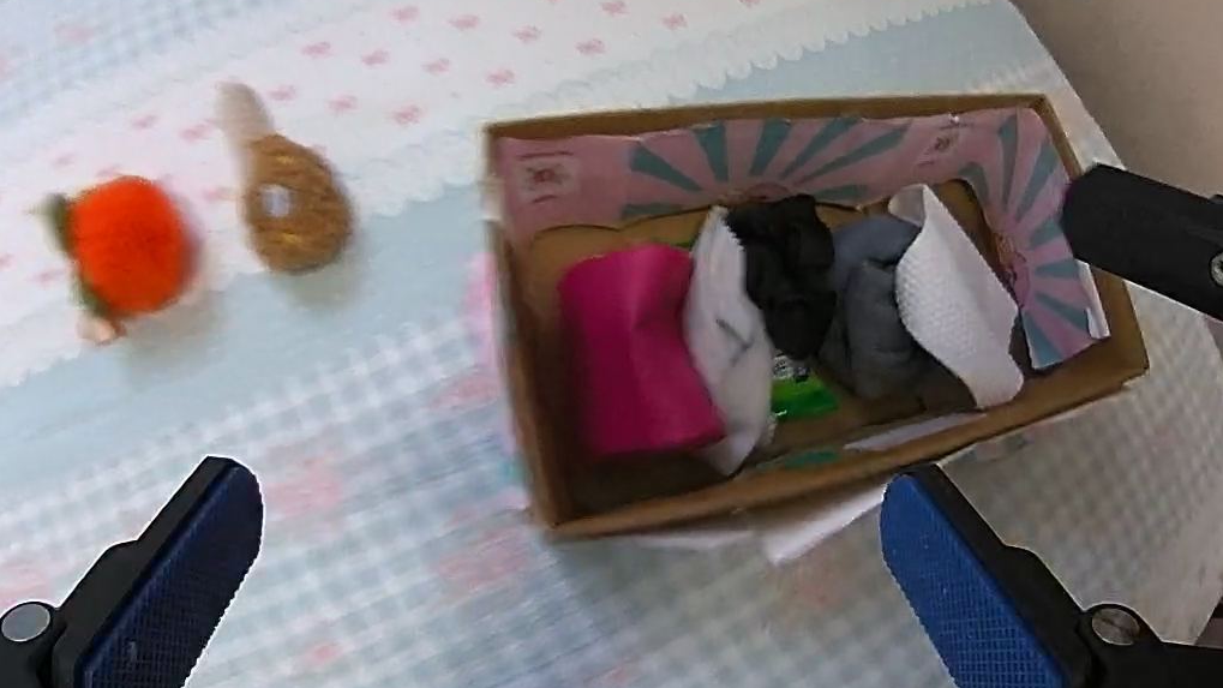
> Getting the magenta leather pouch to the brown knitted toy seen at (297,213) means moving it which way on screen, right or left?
left
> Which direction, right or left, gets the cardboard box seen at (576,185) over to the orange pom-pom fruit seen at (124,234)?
left
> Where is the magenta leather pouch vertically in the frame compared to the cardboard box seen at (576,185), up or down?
down
